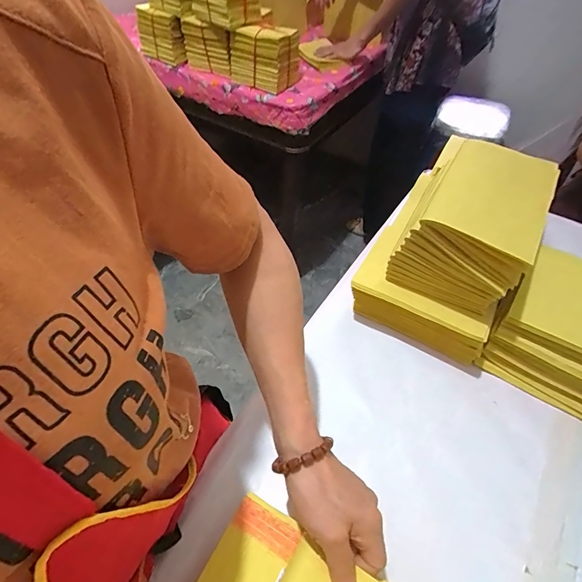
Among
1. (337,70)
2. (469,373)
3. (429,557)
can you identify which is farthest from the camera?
(337,70)

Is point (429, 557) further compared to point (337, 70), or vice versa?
point (337, 70)

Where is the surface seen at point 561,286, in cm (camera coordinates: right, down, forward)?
(32.6, -0.6, 45.7)

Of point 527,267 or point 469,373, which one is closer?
point 527,267

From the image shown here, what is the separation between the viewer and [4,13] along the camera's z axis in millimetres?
131

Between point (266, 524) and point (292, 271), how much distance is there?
21.9 cm

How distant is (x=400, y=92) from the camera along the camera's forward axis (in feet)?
4.230

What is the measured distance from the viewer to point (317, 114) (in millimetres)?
1132

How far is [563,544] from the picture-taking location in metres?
0.355

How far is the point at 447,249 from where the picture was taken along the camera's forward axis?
39.0 centimetres

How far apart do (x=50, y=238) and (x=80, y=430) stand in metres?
0.075

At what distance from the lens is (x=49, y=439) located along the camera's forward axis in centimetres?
13.8

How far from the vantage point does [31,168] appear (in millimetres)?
142

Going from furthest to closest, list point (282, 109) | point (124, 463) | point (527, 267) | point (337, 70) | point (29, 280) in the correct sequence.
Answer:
point (337, 70)
point (282, 109)
point (527, 267)
point (124, 463)
point (29, 280)

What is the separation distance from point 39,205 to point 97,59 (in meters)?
0.068

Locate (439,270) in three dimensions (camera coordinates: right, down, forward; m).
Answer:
(0.163, -0.023, 0.415)

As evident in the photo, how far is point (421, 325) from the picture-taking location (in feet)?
1.502

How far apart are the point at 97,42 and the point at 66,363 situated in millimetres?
132

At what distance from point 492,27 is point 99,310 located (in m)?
1.438

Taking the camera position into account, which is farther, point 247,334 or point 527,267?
point 527,267

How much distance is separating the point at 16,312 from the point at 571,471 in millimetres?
492

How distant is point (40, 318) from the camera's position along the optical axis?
0.137 meters

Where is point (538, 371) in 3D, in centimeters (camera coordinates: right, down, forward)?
(28.5, 9.3, 43.7)
